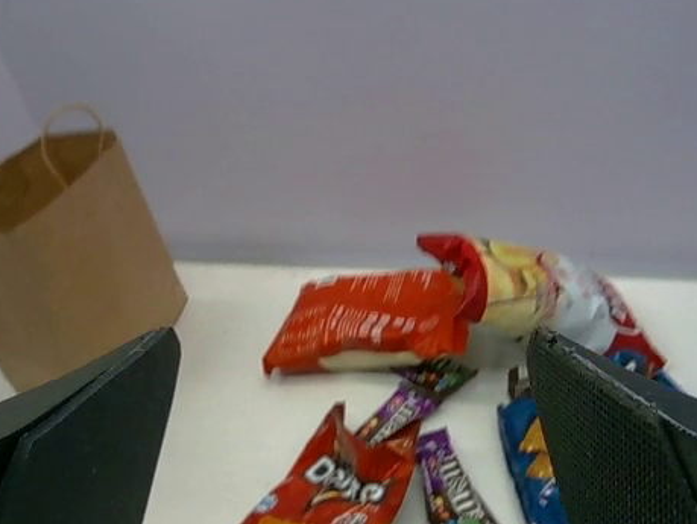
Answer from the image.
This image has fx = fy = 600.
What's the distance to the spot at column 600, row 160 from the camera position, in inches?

30.6 inches

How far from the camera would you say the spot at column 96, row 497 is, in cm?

10.3 centimetres

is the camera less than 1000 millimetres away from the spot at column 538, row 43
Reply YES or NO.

YES

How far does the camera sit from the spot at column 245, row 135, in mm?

928 millimetres

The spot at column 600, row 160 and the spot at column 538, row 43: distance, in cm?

17.7 centimetres

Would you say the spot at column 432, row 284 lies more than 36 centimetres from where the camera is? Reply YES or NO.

YES

